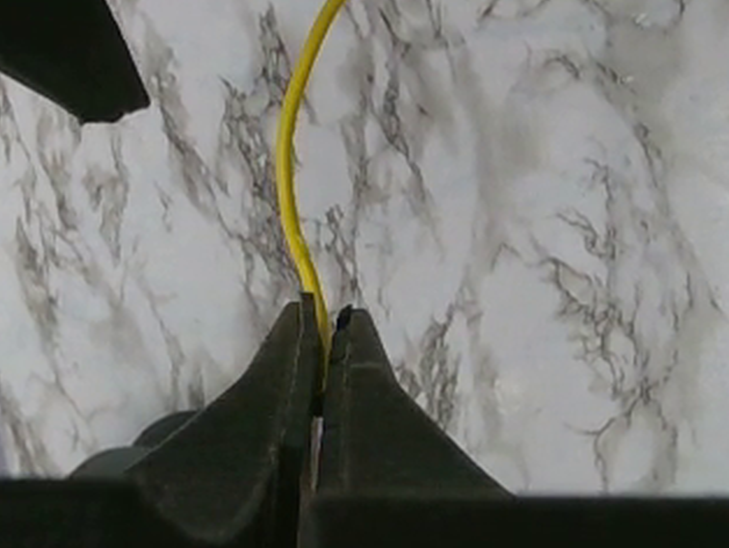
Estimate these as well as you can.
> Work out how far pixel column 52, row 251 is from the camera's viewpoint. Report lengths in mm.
666 millimetres
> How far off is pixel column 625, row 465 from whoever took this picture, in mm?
480 millimetres
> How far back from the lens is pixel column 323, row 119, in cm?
52.1 centimetres
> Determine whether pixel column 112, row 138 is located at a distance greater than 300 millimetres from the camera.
yes
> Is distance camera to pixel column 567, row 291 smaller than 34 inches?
yes
